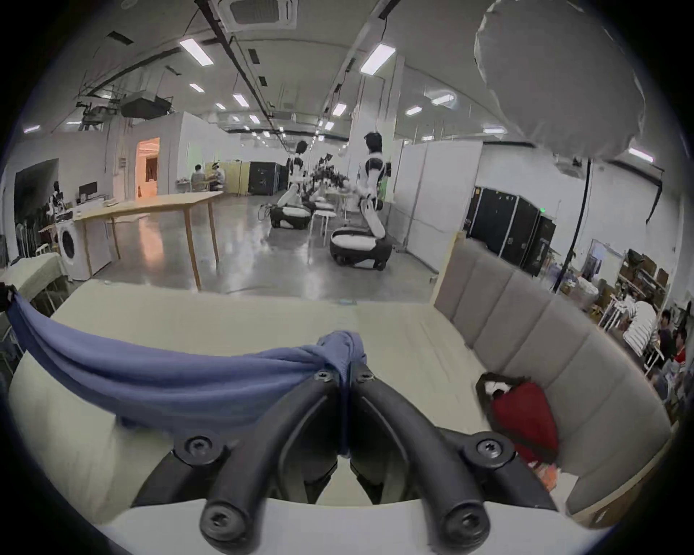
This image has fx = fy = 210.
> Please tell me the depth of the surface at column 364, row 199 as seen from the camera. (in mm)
2099 millimetres, roughly.
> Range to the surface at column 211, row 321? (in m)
I'd estimate 0.60 metres.
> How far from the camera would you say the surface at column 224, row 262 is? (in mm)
Estimated at 1991 millimetres.
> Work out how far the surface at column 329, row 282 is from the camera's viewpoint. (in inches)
76 inches, roughly.
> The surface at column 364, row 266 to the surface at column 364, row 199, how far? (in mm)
Estimated: 738 millimetres.
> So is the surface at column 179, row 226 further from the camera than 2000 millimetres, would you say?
yes
